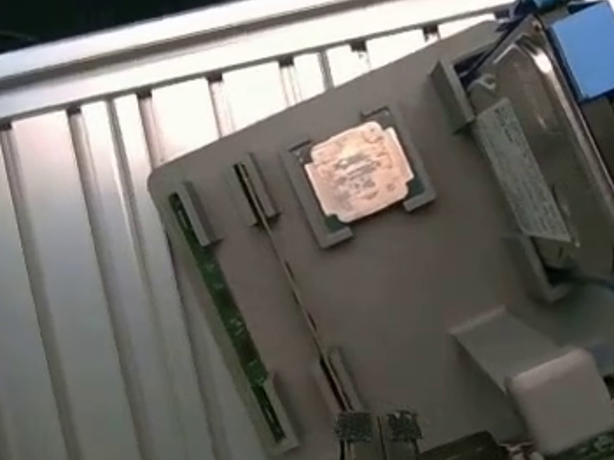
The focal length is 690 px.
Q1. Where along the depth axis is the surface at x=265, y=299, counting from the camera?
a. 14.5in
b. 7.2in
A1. a.

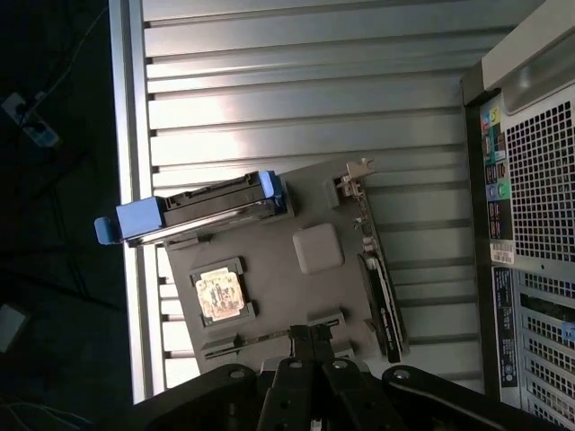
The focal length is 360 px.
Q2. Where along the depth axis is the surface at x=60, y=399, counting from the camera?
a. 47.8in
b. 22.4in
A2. a.

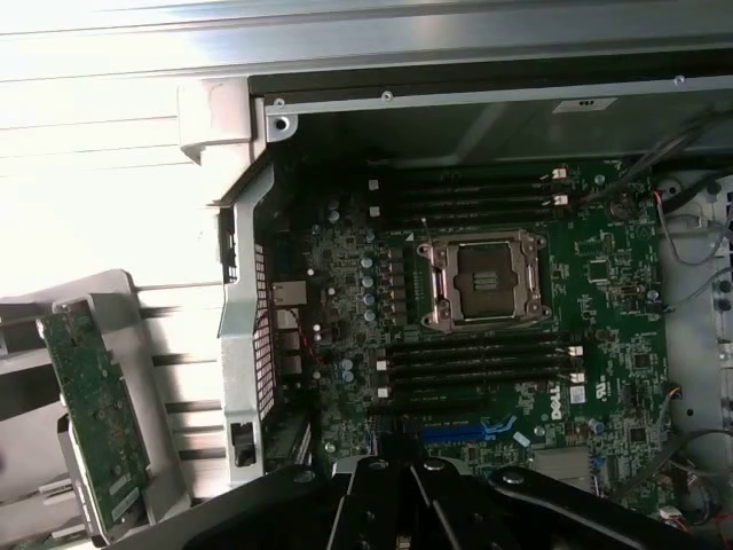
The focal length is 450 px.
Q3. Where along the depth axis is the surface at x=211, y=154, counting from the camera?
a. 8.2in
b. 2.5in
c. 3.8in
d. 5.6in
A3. a.

